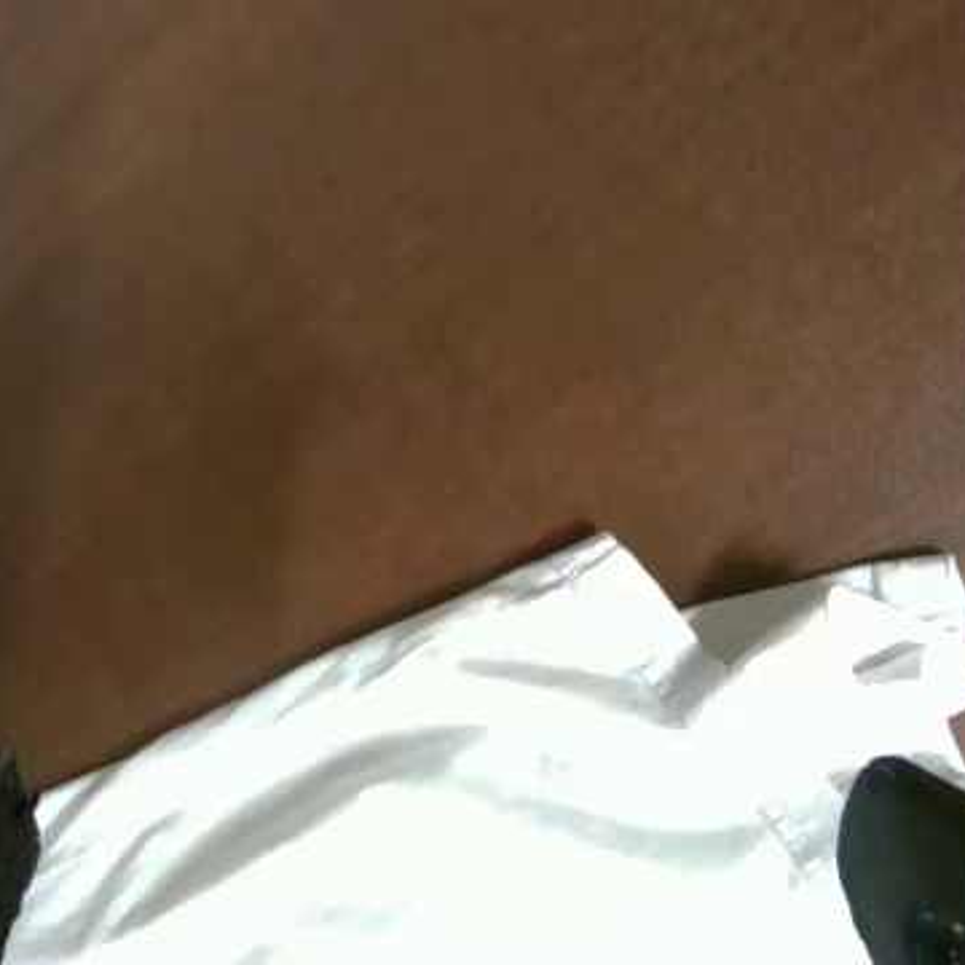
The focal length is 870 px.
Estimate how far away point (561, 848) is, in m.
0.269
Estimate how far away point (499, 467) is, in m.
0.280
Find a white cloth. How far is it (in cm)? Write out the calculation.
Position in the image: (537, 781)
Opposite edges: (140, 750), (955, 750)
Size in pixels = 955 - 140 = 815 px
True size ≈ 26.2 cm
Depth = focal length · true size / size in pixels = 870 · 26.2 / 815 = 28.0 cm
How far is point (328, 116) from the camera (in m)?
0.302
